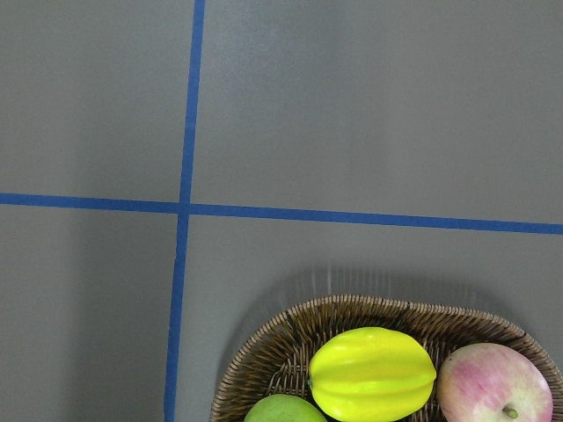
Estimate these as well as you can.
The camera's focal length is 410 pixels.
How far is the surface at <134, 47> from me, looking through this camera?
approximately 38.5cm

distance from camera to the yellow starfruit located at <371, 374>?
approximately 31.9cm

Estimate how far the yellow starfruit located at <371, 374> lies from the pink apple located at <493, 387> in the physical scene.
approximately 8.8cm

Assess if the basket located at <281, 347> is at a larger distance from the camera than the pink apple located at <493, 387>. Reply YES or NO.
YES

